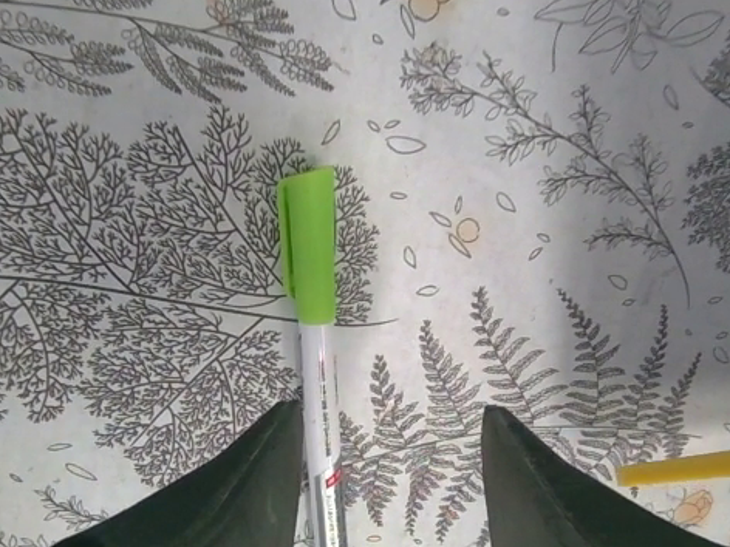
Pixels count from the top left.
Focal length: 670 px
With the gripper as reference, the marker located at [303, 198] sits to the left.
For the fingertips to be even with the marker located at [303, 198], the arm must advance 0.053 meters.
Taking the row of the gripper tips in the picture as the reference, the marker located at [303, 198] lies above it.
